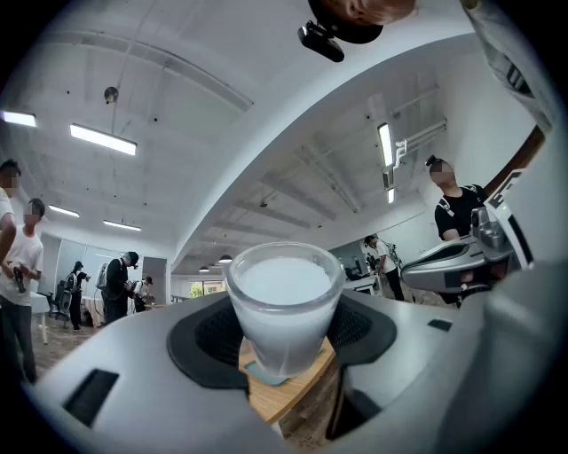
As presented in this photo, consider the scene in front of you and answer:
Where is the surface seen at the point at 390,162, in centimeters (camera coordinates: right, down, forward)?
(230.2, -135.9, 229.4)

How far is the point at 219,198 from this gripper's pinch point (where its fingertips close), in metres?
1.602

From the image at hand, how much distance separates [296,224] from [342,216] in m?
2.304

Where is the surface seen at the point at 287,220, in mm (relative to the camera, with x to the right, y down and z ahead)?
(188, -214, 5750)

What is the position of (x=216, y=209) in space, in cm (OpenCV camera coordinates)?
(-89.8, -20.8, 166.8)

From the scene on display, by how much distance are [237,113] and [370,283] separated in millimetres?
3781

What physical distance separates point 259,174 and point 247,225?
15.254ft

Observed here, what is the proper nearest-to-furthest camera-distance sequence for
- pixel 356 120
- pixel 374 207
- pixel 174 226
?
pixel 356 120 < pixel 174 226 < pixel 374 207

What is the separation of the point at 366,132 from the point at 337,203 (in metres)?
3.266

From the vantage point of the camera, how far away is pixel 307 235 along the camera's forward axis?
23.497 feet

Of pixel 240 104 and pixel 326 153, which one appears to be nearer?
pixel 240 104

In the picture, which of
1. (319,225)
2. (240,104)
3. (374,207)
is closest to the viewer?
(240,104)

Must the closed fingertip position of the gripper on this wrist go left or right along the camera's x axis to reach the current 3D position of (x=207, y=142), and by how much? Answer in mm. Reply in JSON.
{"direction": "left", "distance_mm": 1494}

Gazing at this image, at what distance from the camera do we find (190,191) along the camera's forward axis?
3.212 meters

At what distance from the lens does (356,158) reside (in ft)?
9.425

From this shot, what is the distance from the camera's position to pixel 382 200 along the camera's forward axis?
5.208 meters

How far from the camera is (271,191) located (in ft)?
12.936

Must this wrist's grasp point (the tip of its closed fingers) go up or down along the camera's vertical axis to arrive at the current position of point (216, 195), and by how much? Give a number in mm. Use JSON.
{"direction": "up", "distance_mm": 428}

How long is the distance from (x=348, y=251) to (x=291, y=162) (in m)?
5.301

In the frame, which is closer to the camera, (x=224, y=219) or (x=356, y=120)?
(x=356, y=120)

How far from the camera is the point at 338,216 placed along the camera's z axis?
21.026 feet

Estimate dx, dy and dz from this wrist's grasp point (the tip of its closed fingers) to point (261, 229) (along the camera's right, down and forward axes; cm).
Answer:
(-105.8, 13.3, 614.6)

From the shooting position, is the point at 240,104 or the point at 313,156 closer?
the point at 240,104

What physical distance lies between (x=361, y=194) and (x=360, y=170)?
151.5cm

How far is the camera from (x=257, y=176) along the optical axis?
130.1 cm

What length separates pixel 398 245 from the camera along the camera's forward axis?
469.8cm

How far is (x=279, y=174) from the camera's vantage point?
3312 mm
